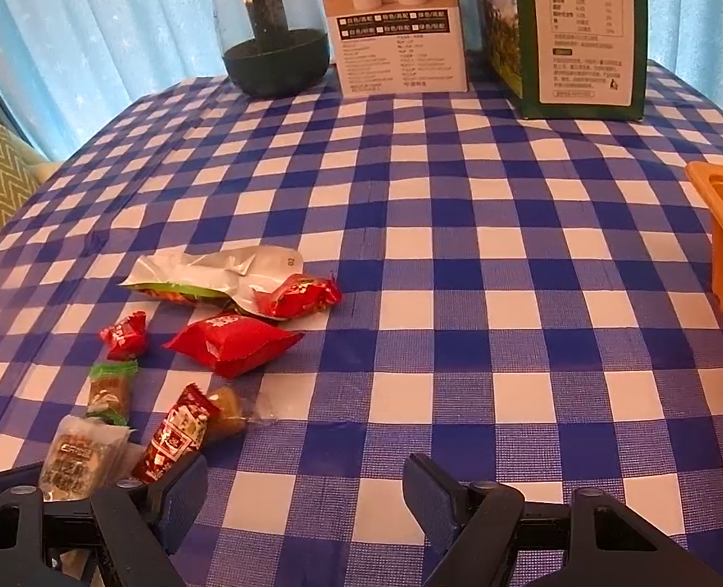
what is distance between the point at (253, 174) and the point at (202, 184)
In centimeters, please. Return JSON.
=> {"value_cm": 4.5}
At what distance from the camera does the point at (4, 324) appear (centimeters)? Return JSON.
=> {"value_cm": 29.7}
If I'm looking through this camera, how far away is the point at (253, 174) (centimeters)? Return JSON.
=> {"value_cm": 38.0}
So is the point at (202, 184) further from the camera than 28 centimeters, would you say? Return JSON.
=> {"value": true}
